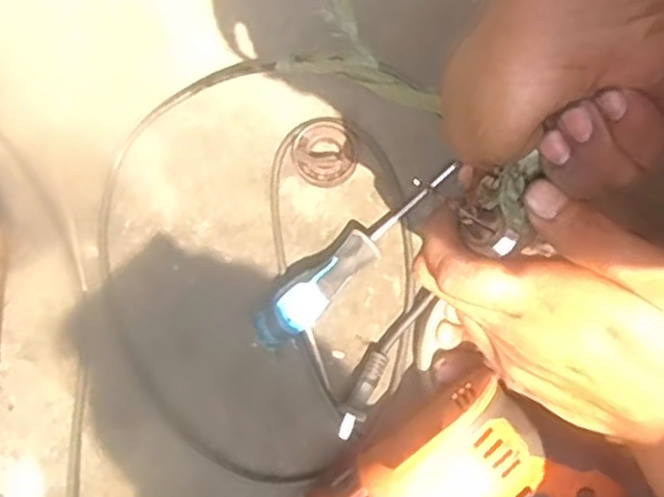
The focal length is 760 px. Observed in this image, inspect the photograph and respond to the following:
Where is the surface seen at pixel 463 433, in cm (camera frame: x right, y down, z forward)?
(8.6, 11.9, 49.1)

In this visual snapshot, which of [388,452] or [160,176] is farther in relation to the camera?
[160,176]

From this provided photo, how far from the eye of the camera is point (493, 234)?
304mm

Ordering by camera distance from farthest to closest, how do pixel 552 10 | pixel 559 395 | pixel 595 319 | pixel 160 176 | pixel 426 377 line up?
pixel 160 176 → pixel 426 377 → pixel 559 395 → pixel 595 319 → pixel 552 10

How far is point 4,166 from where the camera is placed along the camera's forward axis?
0.61 meters

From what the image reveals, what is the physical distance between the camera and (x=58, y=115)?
624 millimetres

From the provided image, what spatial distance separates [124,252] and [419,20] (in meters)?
0.32

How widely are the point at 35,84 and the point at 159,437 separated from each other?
0.30 m

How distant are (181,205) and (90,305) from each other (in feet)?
0.34

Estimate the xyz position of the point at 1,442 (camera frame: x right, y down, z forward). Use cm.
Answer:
(-25.0, 14.7, 58.6)

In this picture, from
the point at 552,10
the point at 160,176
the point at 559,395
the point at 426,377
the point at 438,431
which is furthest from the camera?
the point at 160,176

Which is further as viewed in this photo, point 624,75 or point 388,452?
point 388,452

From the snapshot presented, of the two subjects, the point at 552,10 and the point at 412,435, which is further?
the point at 412,435

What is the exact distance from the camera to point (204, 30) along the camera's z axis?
2.153ft

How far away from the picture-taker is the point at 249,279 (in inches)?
23.40

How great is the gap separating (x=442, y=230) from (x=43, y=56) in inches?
17.77

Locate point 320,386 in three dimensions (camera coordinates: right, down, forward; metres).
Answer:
(-0.009, 0.104, 0.579)

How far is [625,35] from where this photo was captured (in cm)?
24.5

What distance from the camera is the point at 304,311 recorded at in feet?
1.83

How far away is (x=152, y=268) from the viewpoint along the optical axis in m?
0.60

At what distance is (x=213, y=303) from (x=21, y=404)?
16.4 cm

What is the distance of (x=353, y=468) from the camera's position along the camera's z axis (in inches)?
20.59
